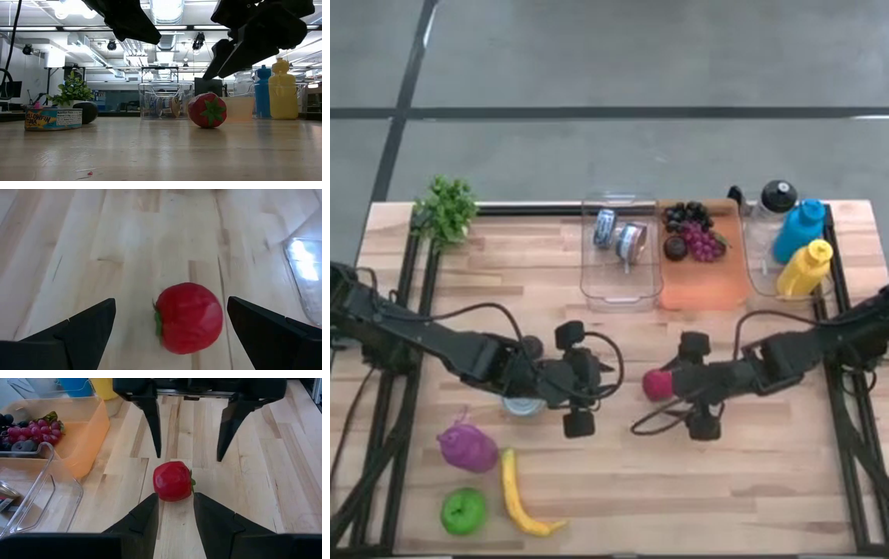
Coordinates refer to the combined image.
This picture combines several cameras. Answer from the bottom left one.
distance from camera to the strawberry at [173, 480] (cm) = 23
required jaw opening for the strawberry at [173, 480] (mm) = 59
